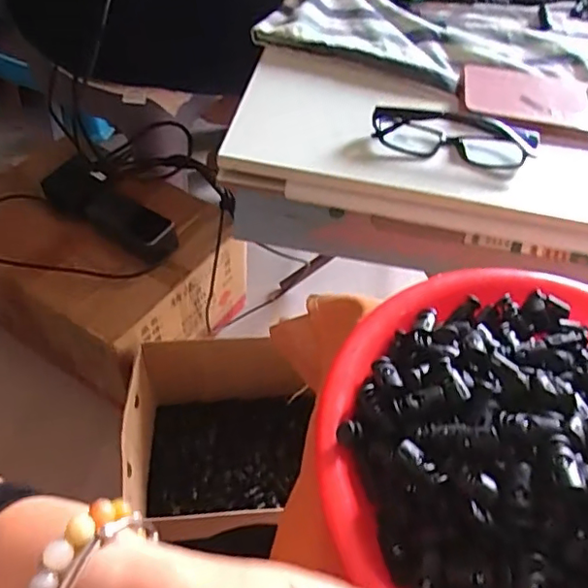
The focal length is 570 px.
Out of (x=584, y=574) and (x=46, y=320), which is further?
(x=46, y=320)

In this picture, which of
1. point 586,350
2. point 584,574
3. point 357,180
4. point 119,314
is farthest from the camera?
point 119,314

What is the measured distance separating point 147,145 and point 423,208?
60.3 centimetres

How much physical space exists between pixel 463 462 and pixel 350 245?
0.344 meters

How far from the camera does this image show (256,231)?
596mm

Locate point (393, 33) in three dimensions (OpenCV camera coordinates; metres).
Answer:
(0.099, -0.258, 0.567)

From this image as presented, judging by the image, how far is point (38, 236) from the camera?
0.834 metres

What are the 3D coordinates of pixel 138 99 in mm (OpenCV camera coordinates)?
(-236, -294, 865)

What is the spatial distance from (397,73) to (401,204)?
0.161 meters

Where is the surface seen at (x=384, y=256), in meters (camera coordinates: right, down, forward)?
(0.095, -0.039, 0.597)

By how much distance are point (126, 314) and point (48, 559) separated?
0.561 metres

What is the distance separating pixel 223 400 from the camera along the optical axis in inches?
35.11

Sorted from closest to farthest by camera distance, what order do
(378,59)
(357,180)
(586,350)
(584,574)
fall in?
(584,574), (586,350), (357,180), (378,59)

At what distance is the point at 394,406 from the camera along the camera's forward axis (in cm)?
30.5

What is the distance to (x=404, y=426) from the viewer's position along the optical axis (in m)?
0.300

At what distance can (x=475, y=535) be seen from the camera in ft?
0.844

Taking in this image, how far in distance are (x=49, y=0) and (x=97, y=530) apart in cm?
84.0

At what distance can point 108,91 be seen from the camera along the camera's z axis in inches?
33.49

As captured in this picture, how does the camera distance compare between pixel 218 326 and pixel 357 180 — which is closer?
pixel 357 180

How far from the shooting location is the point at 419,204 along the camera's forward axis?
1.470ft

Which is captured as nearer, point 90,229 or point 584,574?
point 584,574

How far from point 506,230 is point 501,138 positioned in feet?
0.283

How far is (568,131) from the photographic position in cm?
50.0
